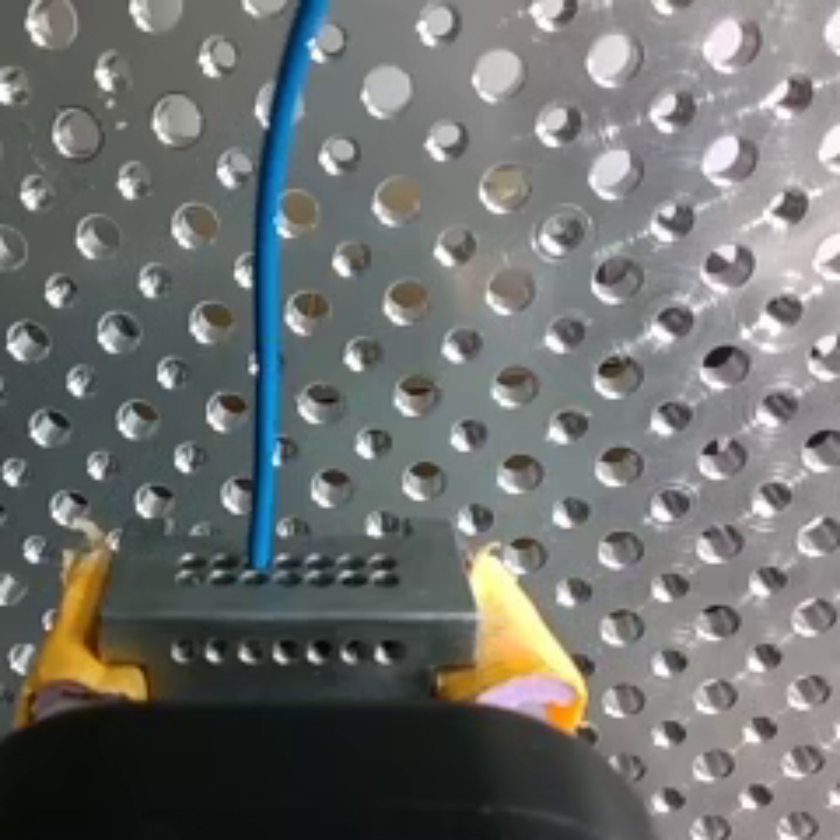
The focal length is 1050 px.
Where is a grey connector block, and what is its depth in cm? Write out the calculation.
Pixel: (341, 624)
Opposite edges: (103, 612), (474, 612)
Size in the image = 474 - 103 = 371 px
Real size ≈ 4.0 cm
Depth = focal length × real size / size in the image = 1050 × 4.0 / 371 = 11.3 cm
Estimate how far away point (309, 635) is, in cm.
11.3
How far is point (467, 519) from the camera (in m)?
0.234
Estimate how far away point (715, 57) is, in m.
0.187
